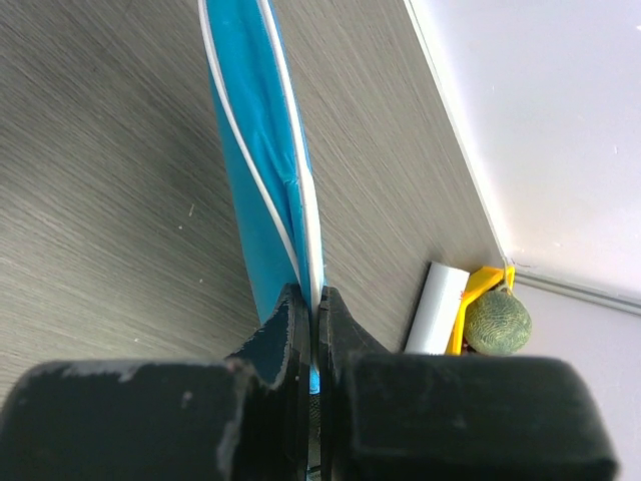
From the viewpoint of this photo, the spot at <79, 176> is 10.8 in away.
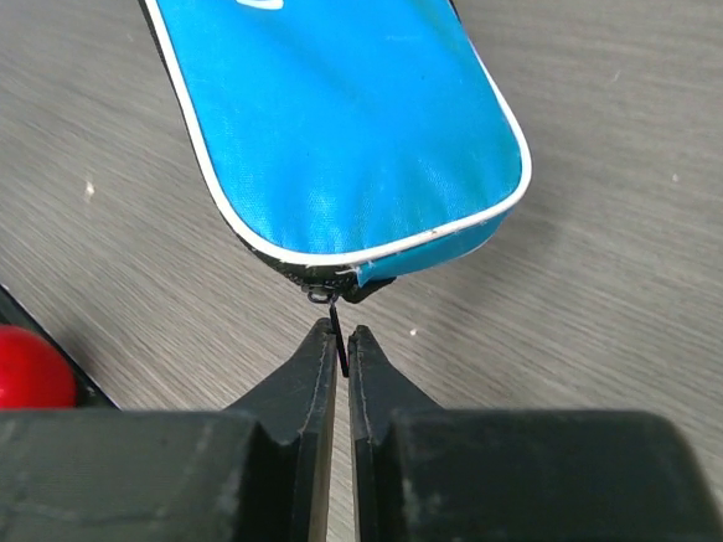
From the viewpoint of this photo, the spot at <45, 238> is 14.1 in away.
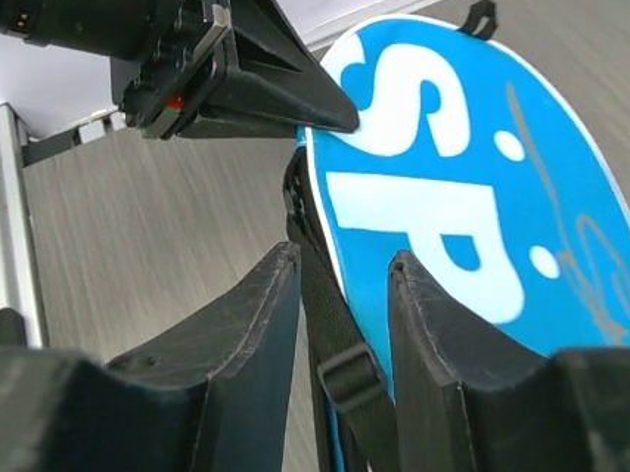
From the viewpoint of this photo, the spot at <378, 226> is 10.0 in away.
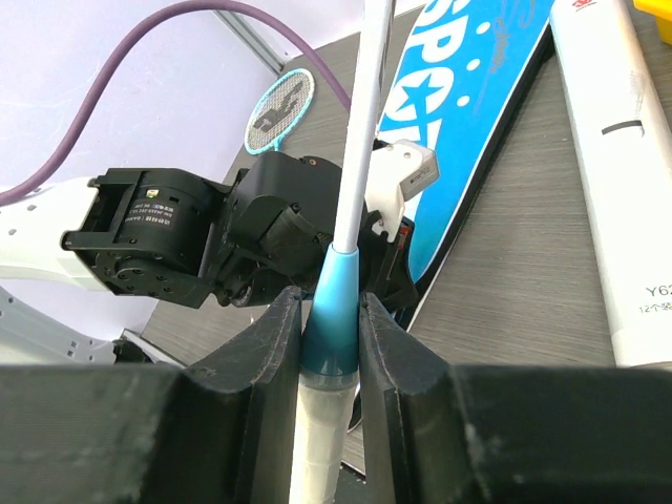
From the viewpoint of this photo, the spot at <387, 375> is 3.0 in away.
